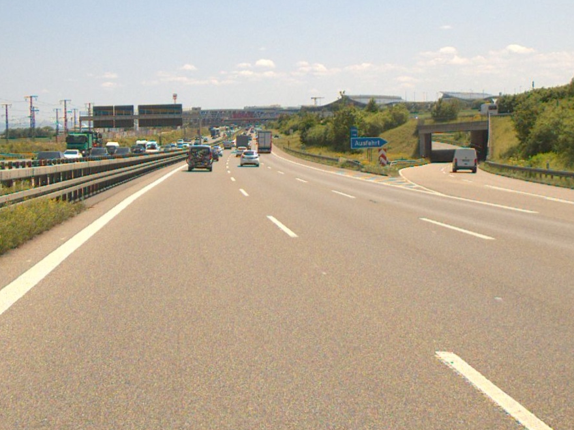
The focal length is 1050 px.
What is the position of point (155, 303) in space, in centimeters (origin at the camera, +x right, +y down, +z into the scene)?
(-136, 87, 1089)

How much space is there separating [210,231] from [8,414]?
14.5 meters

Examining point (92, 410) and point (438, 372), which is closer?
point (92, 410)

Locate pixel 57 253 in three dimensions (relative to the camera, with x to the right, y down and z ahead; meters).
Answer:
(-3.43, 0.56, 15.58)

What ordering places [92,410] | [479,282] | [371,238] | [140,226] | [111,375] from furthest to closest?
[140,226]
[371,238]
[479,282]
[111,375]
[92,410]

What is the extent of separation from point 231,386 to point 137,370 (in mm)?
773

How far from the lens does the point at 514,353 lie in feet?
27.7

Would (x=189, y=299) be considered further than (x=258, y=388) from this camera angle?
Yes

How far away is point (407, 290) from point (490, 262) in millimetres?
3637

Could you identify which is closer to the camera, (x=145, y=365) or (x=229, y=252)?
(x=145, y=365)

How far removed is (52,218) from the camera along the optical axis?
67.1ft

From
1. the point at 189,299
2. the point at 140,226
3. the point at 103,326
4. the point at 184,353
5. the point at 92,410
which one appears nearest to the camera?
the point at 92,410

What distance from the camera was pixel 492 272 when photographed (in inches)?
565

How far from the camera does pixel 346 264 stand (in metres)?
15.0

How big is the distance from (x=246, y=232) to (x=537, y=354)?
12490 mm

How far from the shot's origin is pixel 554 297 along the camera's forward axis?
11867mm

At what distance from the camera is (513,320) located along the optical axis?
1024 cm

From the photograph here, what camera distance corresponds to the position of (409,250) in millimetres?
17318

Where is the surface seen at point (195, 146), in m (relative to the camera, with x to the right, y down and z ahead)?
(-6.56, -4.65, 74.80)

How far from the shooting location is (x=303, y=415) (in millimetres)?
6217

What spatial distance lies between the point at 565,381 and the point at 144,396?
2925 mm

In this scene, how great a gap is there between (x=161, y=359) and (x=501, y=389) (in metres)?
2.45

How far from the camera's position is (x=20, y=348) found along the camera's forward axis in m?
8.09
